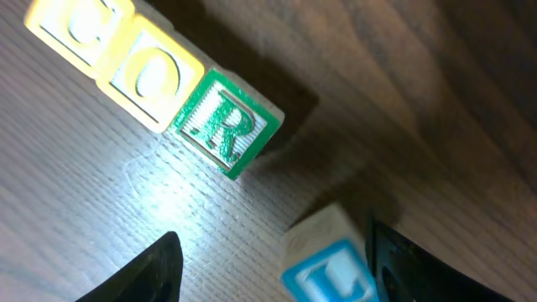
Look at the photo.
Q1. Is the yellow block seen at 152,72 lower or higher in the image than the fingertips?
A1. higher

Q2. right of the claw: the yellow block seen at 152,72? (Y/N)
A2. N

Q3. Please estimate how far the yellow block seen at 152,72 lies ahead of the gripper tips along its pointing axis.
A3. 0.022 meters

